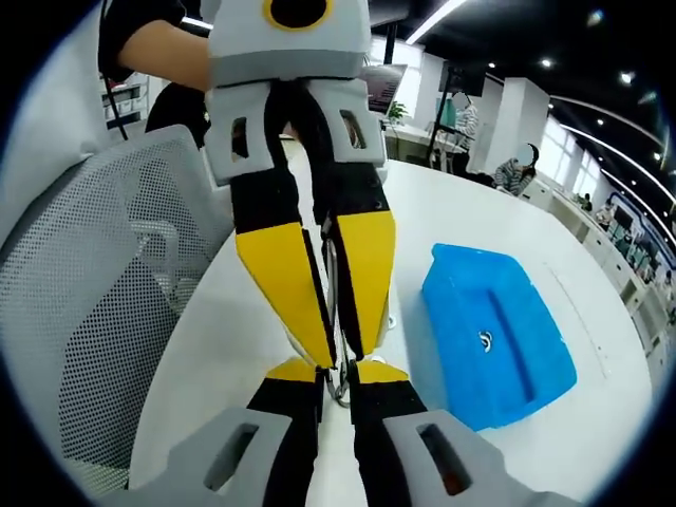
Seen from the camera, the point at (492,181) lies at a depth of 172.6cm.
Between the point at (154,316) and the point at (402,129), the object deeper in the scene is the point at (402,129).
Between the point at (396,256) and the point at (514,158), the one more in the foreground is the point at (396,256).
Along the camera's viewing axis, the point at (205,360) is 13.3cm out.
In this image, the depth of the point at (279,163) is roughly 7.3cm.
